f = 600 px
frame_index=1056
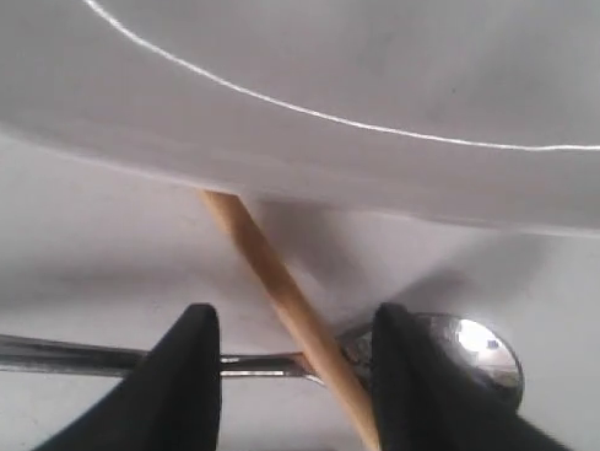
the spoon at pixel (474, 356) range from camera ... 158 mm
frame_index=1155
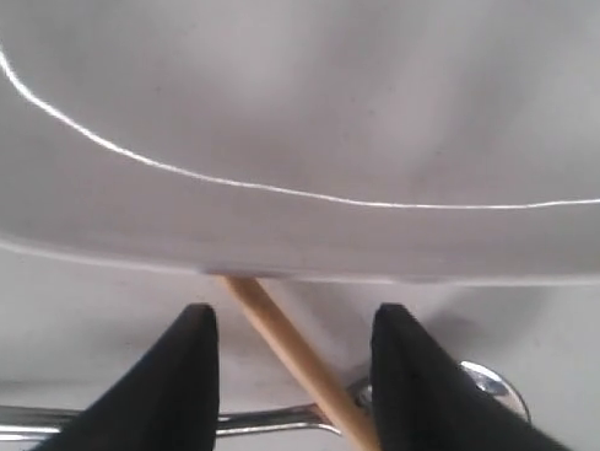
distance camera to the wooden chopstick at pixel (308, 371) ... 147 mm
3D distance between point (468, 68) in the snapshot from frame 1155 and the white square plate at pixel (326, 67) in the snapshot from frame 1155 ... 38 mm
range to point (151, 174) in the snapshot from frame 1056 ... 129 mm
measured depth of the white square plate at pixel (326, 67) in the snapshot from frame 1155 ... 148 mm
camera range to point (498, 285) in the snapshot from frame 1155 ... 162 mm
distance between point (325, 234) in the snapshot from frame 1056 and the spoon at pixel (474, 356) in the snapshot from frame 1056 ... 51 mm
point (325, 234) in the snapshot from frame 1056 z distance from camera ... 143 mm
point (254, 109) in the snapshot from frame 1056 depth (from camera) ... 135 mm
